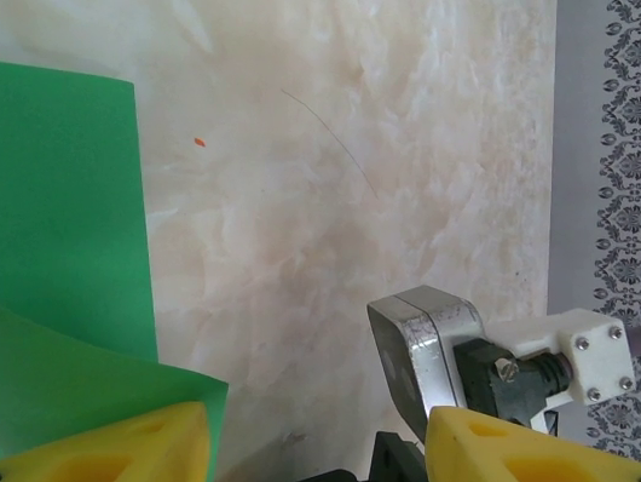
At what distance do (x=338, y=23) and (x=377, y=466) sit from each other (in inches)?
6.63

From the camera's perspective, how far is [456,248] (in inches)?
12.14

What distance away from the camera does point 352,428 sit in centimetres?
22.0

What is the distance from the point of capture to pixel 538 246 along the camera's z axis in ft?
1.579

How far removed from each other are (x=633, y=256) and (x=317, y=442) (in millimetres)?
493

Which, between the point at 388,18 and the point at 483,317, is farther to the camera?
the point at 483,317

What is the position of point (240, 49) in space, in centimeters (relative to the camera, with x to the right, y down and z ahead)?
(-2.6, -6.1, 15.3)

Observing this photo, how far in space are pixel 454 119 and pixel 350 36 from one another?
11.5cm

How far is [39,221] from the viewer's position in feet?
0.351

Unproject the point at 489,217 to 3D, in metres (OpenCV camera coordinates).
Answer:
(0.125, -0.017, 0.355)

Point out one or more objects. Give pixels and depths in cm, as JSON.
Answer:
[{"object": "silver block", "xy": [420, 351], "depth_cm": 11.8}]

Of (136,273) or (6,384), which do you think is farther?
(136,273)

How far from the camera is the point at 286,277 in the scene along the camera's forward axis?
0.177 m

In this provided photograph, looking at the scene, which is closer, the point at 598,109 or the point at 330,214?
the point at 330,214

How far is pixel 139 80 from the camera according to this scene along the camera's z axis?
0.413 ft

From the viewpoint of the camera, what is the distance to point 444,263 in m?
0.293

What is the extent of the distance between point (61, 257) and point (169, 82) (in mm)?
56

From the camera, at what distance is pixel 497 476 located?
6.4 cm
